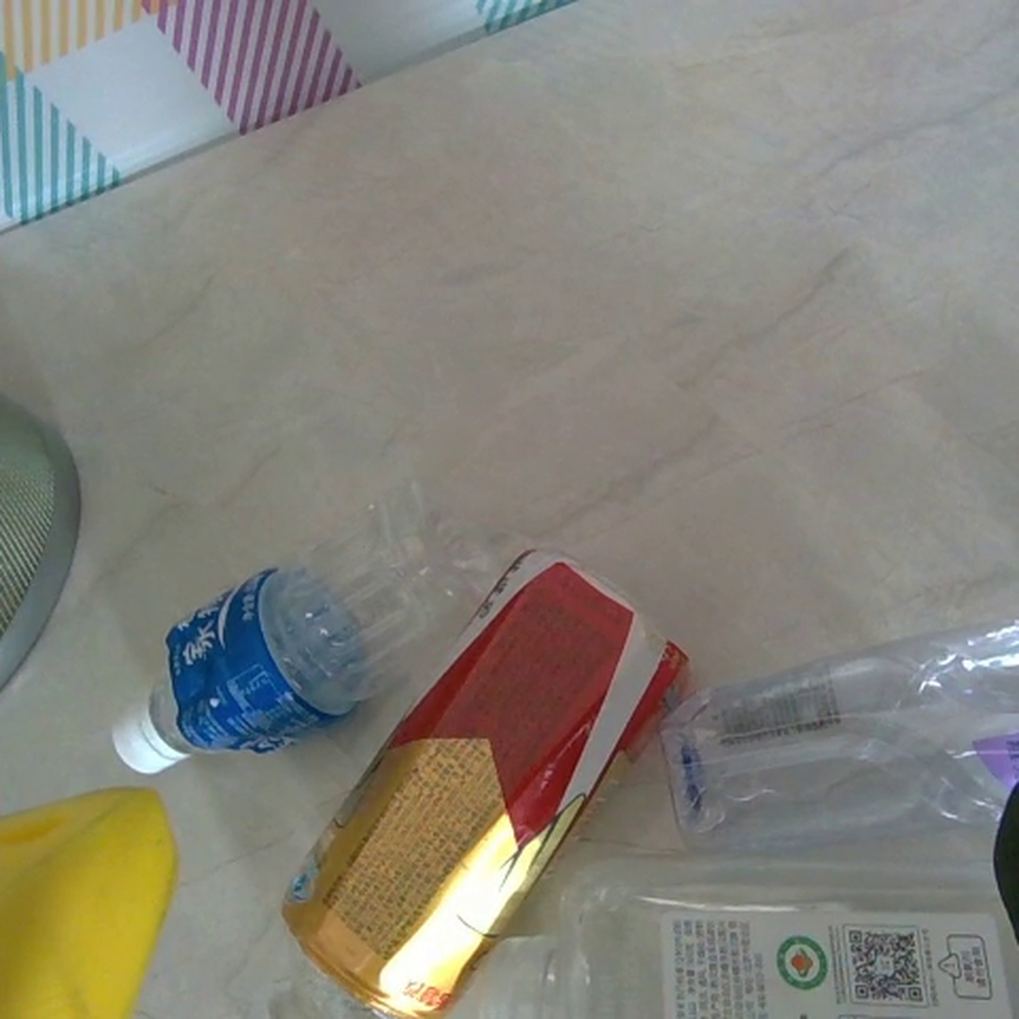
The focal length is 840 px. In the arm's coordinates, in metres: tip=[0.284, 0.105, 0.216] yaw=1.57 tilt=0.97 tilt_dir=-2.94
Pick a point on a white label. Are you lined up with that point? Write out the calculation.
White label: pixel (797, 964)
Going straight down, the gripper lands at: (745, 895)
Error right in the image ≈ 0.012 m
Error up in the image ≈ -0.017 m
Image right, in the arm's axes = (cos(yaw), sin(yaw)) = (cos(1.57), sin(1.57)) = (0.001, 1.000)
Image up, in the arm's axes = (-sin(yaw), cos(yaw)) = (-1.000, 0.001)
Move = error right × image right + error up × image up = 0.012 × (0.001, 1.000) + (-0.017) × (-1.000, 0.001) = (0.017, 0.012) m
Target = tip + move = (0.284, 0.105) + (0.017, 0.012) = (0.301, 0.117) m
Length of the move = √(0.017² + 0.012²) = 0.021 m
Lined up (within 0.02 m)? 0.021 ≥ 0.02, so no
